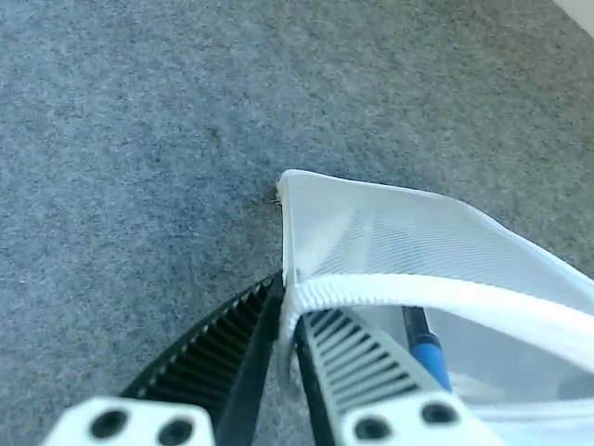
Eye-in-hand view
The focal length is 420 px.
Depth comparison between the surface at (268,239) and the surface at (420,148): which is farther? Answer in a sentence. Given the surface at (268,239) and the surface at (420,148), the farther one from the lens is the surface at (420,148).
Does the surface at (156,182) appear closer to the camera than the surface at (587,155) in this picture? Write 1 for yes and 0 for no. 1
Camera-to-surface at (122,281) range? Answer in a sentence. The camera sees the surface at (122,281) at a depth of 25.5 centimetres.
Range to the surface at (570,229)? Answer in a sentence. Judging by eye, the surface at (570,229) is 31.9 centimetres from the camera.
the surface at (361,365) further than 5 centimetres from cam
Write 1 for yes and 0 for no. 1
